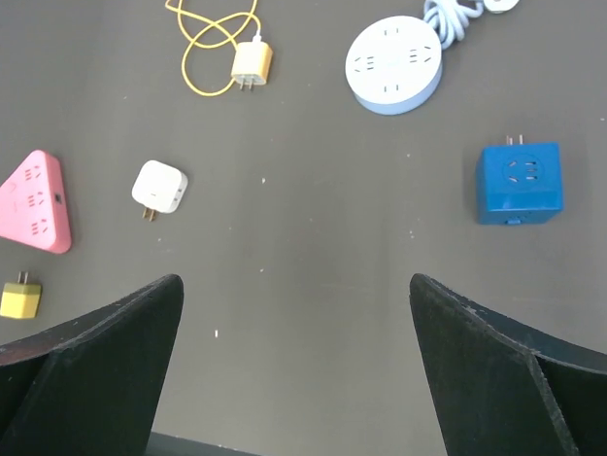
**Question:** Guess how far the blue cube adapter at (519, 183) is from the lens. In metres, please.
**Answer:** It's 0.316 m away.

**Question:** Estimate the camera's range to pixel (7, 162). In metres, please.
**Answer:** I'd estimate 0.599 m.

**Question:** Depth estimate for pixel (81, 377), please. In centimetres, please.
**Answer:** It's 8.0 cm away.

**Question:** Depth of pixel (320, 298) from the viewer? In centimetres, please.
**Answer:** The camera is 40.9 cm from pixel (320, 298).

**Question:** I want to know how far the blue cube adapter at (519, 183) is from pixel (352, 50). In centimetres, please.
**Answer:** About 23.0 cm.

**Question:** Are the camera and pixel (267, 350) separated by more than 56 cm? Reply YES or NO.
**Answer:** NO

